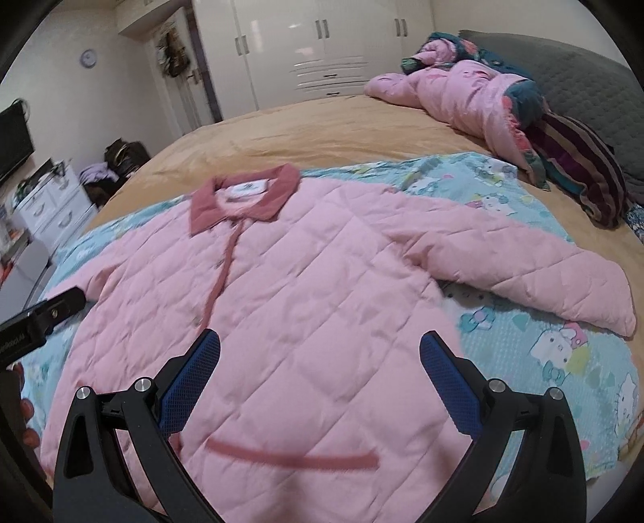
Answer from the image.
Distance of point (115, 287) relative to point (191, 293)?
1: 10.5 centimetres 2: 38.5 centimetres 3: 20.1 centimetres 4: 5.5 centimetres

3: 20.1 centimetres

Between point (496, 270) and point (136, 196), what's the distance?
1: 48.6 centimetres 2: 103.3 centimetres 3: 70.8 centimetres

2: 103.3 centimetres

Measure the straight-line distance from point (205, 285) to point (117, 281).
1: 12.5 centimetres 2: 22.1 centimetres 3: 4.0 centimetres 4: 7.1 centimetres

2: 22.1 centimetres

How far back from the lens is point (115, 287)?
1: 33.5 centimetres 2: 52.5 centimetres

1: 33.5 centimetres

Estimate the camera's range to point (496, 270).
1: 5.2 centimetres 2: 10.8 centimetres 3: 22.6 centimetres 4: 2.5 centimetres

3: 22.6 centimetres

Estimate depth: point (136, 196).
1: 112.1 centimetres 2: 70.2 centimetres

2: 70.2 centimetres

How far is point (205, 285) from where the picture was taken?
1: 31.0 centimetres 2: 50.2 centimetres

1: 31.0 centimetres

